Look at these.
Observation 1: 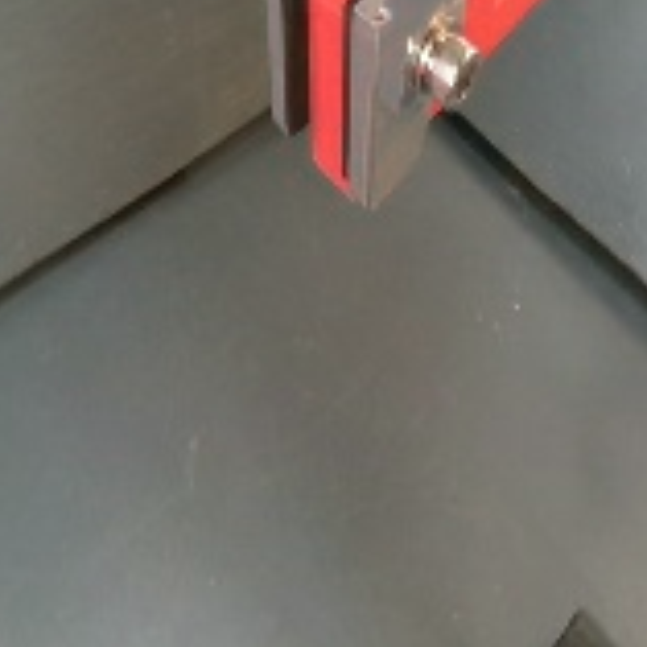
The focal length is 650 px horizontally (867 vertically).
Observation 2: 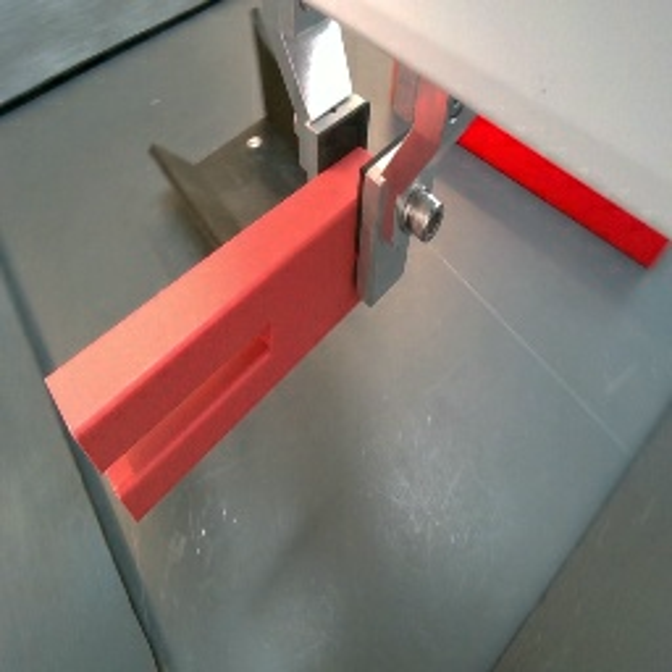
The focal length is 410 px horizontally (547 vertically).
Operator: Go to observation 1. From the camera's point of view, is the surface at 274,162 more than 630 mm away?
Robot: No
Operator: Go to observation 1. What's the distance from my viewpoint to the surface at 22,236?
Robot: 257 mm
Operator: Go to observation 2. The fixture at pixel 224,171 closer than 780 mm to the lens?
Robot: Yes
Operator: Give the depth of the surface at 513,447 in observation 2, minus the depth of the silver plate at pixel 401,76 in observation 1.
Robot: 127 mm
